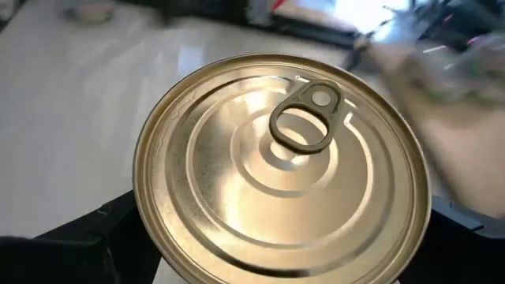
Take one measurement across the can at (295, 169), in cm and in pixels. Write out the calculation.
Actual span ~ 8.6 cm
Endpoints: (133, 169), (425, 169)
Apparent span = 425 - 133 = 292 px
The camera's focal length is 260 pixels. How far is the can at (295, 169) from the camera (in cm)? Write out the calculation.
Distance from the camera = focal length * actual span / apparent span = 260 * 8.6 / 292 = 7.7 cm
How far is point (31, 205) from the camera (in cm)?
25.3
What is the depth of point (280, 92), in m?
0.09
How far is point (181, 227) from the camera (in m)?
0.07
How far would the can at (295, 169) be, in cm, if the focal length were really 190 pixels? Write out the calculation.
Distance from the camera = focal length * actual span / apparent span = 190 * 8.6 / 292 = 5.6 cm
